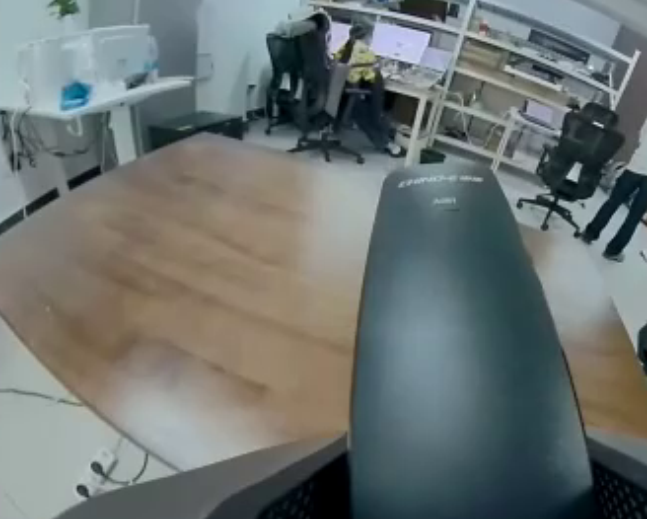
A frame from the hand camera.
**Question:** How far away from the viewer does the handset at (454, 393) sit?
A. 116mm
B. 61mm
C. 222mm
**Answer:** B. 61mm

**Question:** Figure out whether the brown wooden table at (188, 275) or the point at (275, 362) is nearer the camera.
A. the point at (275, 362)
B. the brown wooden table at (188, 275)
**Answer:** A. the point at (275, 362)

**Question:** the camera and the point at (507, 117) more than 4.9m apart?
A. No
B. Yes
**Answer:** A. No

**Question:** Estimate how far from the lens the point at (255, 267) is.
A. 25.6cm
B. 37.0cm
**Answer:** B. 37.0cm

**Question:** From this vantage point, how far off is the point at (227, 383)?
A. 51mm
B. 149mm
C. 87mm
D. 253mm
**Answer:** D. 253mm

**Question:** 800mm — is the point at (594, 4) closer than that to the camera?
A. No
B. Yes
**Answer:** A. No

